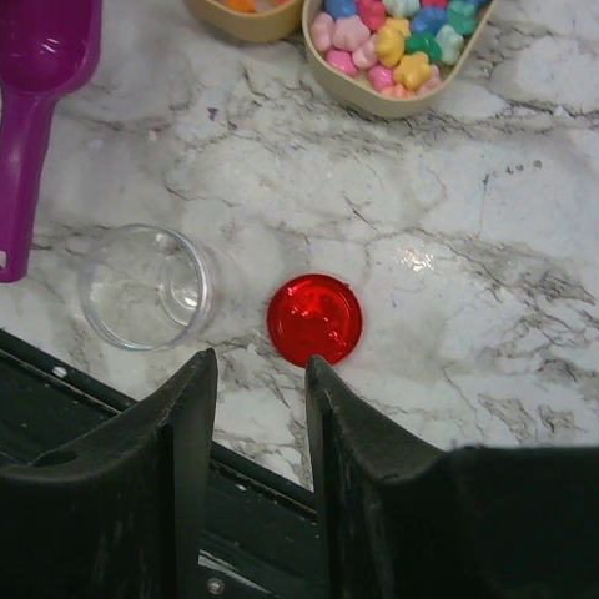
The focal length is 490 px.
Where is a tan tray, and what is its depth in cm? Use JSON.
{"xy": [353, 92], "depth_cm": 30.7}
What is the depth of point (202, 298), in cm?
24.6
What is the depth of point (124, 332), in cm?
35.5
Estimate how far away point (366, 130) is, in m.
0.34
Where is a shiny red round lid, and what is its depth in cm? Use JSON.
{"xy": [315, 318], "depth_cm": 33.9}
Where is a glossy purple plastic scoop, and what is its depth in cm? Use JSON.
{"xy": [43, 43], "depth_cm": 26.1}
